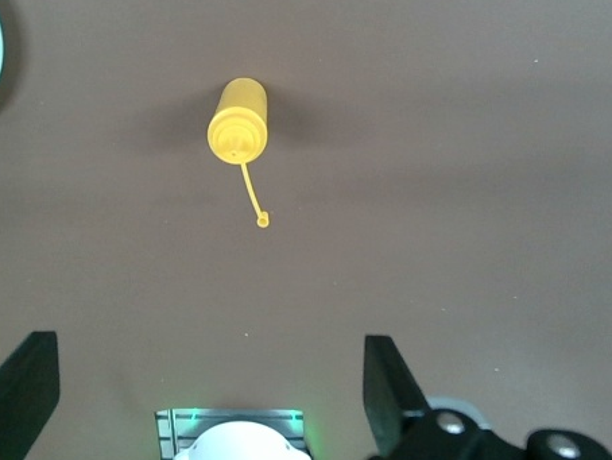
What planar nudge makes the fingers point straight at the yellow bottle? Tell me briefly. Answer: Shift it 0.5 cm to the right and 5.6 cm up.
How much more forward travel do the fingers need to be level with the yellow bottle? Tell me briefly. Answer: Still 25.1 cm.
